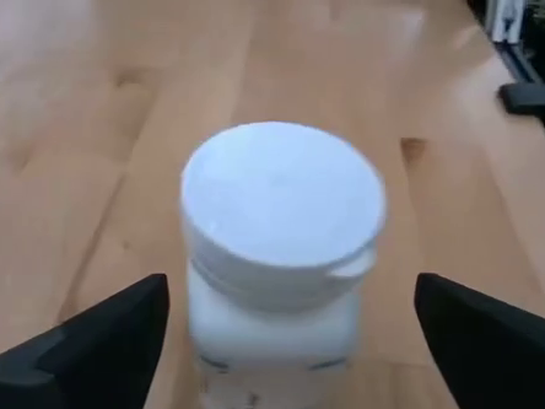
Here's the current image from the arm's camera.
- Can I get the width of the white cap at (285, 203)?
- 3.5 centimeters
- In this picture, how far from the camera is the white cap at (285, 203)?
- 6.8 centimeters
